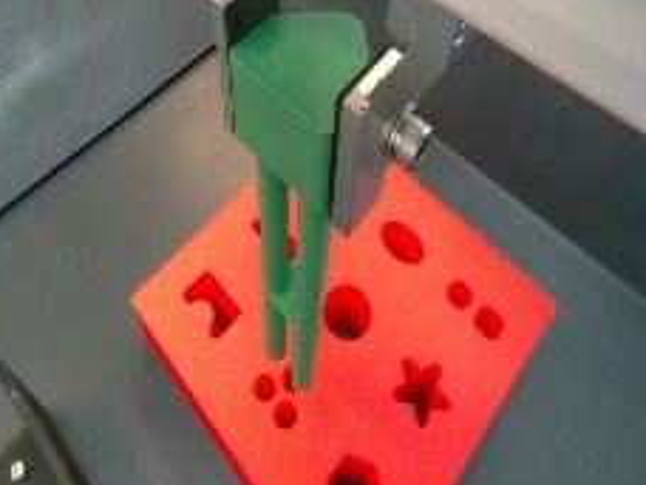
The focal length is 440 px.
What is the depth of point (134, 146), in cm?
46.6
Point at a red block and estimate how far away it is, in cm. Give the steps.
Location: (429, 330)
Edge pixels: (238, 470), (475, 233)
Size in the image = sqrt((475 - 238)^2 + (470 - 233)^2) = 335 px
Physical size ≈ 22.7 cm
Distance from the camera = focal length * physical size / size in the image = 440 * 22.7 / 335 = 29.8 cm
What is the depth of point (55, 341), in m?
0.370
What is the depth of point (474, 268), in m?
0.339
